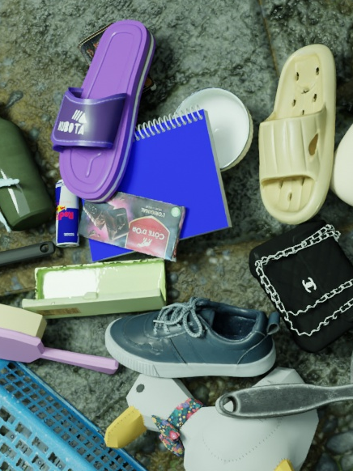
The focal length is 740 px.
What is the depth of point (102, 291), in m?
0.97
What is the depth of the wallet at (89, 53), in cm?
110.3
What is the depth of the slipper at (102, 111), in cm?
102.2
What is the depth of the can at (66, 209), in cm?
105.9
